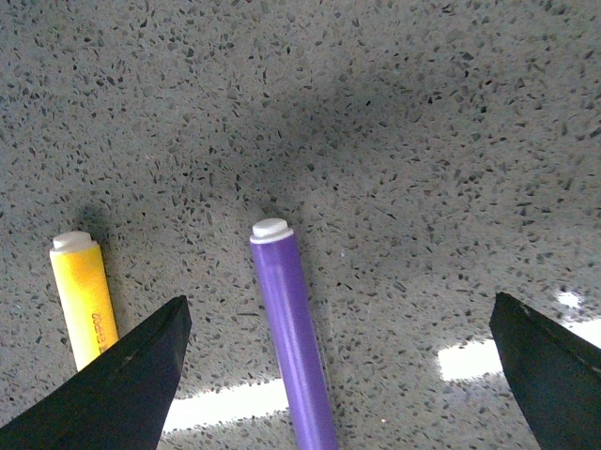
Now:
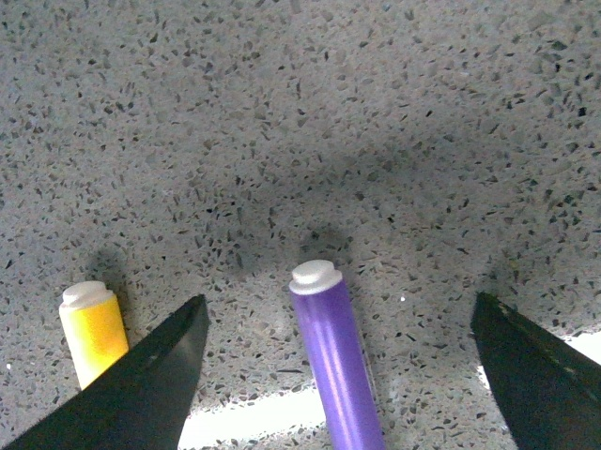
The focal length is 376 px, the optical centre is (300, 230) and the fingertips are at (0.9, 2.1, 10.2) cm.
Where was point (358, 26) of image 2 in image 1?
[315, 28]
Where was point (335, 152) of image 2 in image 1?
[292, 130]
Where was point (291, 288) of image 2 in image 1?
[251, 240]
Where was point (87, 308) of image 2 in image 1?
[74, 254]
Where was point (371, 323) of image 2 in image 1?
[317, 274]
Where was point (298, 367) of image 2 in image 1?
[255, 310]
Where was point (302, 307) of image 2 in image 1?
[260, 258]
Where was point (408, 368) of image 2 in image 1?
[346, 313]
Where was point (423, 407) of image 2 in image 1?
[357, 345]
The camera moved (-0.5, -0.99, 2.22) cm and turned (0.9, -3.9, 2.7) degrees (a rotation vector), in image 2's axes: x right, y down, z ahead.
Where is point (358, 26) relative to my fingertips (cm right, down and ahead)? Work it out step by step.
Same point in image 1: (315, 28)
Lens distortion: small
Without the rotation = (315, 28) rotated by (-0.9, 3.9, -2.7) degrees = (331, 34)
Parallax in x = 331 - 358 = -27 px
Pixels from centre = 331 - 300 = 31 px
Depth = (focal length * move right - pixels from centre * move ahead) / parallax = (376 * (-0.5) - 31 * 2.22) / (-27) = (-188 - 68.82) / (-27) = -256.82 / (-27) = 9.5 cm
Right of the camera = (x - centre x) * depth / focal length = (358 - 300) * 9.5 / 376 = 1.5 cm
Down from the camera = (y - centre y) * depth / focal length = (26 - 230) * 9.5 / 376 = -5.2 cm
From the fingertips = (right, down, depth) - fingertips = (1.5, -5.2, 9.5) - (0.9, 2.1, 10.2) = (0.6, -7.3, -0.7) cm
If I closed now, would that point be between the fingertips? no
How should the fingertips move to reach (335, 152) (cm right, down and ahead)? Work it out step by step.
Same point in image 1: (292, 130)
Lens distortion: small
Without the rotation = (292, 130) rotated by (-0.9, 3.9, -2.7) degrees = (313, 136)
Parallax in x = 313 - 335 = -22 px
Pixels from centre = 313 - 300 = 13 px
Depth = (focal length * move right - pixels from centre * move ahead) / parallax = (376 * (-0.5) - 13 * 2.22) / (-22) = (-188 - 28.86) / (-22) = -216.86 / (-22) = 9.9 cm
Right of the camera = (x - centre x) * depth / focal length = (335 - 300) * 9.9 / 376 = 0.9 cm
Down from the camera = (y - centre y) * depth / focal length = (152 - 230) * 9.9 / 376 = -2.1 cm
From the fingertips = (right, down, depth) - fingertips = (0.9, -2.1, 9.9) - (0.9, 2.1, 10.2) = (0.0, -4.2, -0.3) cm
If I closed now, would that point be between the fingertips? no
